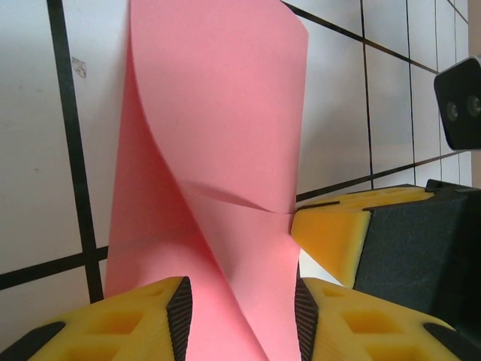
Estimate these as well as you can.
From the fingertips, how far forward (along the gripper axis) is the sheet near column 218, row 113? Round it.
0.05 m
which way to nudge the arm for the sheet, left or right
left
up or down in the picture so the gripper points at the sheet
up
